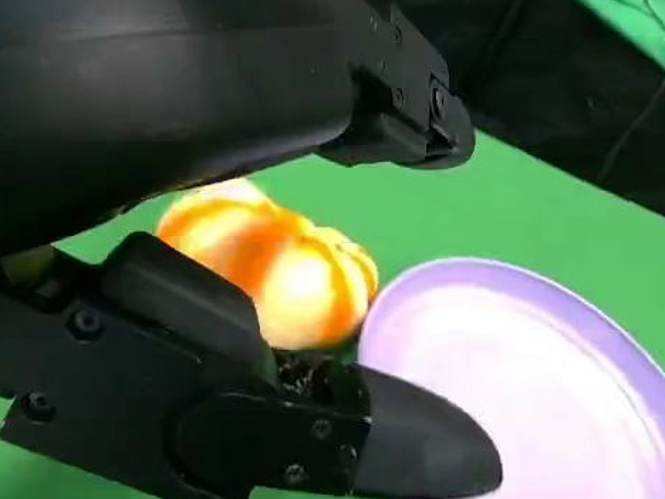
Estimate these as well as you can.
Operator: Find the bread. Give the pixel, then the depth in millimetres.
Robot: x=276, y=263, 235 mm
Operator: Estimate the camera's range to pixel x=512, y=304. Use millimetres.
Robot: 328 mm.
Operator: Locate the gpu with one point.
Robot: I can't see the gpu here.
